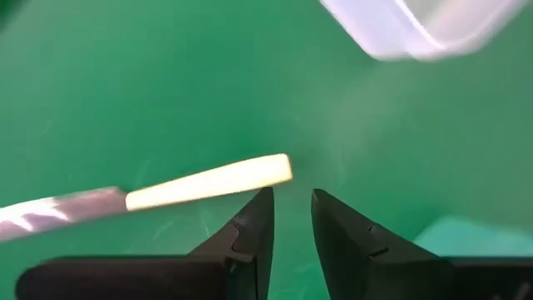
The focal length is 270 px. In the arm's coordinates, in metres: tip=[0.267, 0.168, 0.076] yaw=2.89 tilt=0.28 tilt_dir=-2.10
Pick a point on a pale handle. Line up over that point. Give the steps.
Pale handle: pixel (251, 174)
Where the gripper would land: (276, 173)
Error right in the picture ≈ -0.016 m
Error up in the picture ≈ -0.001 m
Picture right, in the arm's axes = (cos(yaw), sin(yaw)) = (cos(2.89), sin(2.89)) = (-0.969, 0.249)
Picture up, in the arm's axes = (-sin(yaw), cos(yaw)) = (-0.249, -0.969)
Move = error right × picture right + error up × picture up = -0.016 × (-0.969, 0.249) + (-0.001) × (-0.249, -0.969) = (0.016, -0.003) m
New position = tip + move = (0.267, 0.168) + (0.016, -0.003) = (0.283, 0.165) m
Distance to move = √(0.016² + (-0.003)²) = 0.016 m
Lined up before moving (within 0.02 m)? 0.016 < 0.02, so yes
